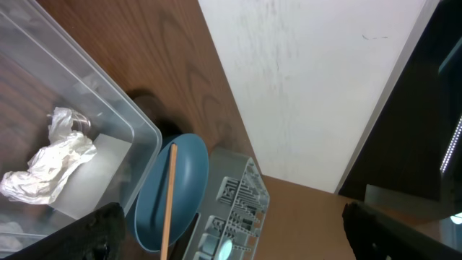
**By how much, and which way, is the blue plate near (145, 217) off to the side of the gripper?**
15.2 centimetres left.

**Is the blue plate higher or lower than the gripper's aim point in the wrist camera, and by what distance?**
24.2 centimetres down.

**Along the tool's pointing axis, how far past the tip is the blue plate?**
Around 22.8 centimetres.

